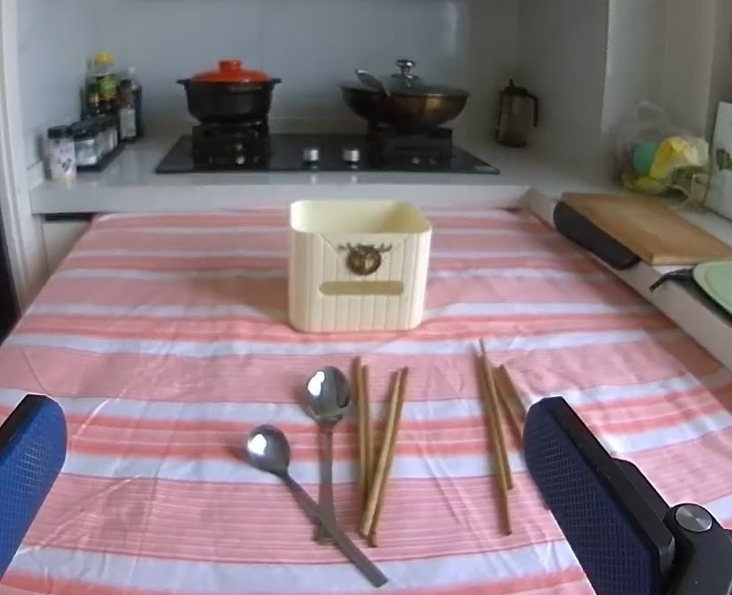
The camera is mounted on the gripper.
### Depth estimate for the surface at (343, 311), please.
0.636 m

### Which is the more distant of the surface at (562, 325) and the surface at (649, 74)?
the surface at (649, 74)

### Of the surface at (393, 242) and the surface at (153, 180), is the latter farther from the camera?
yep

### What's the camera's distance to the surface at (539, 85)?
1.429 m

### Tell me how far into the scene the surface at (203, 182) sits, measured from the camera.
0.998 m

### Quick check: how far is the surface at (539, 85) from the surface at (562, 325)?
1.004 m

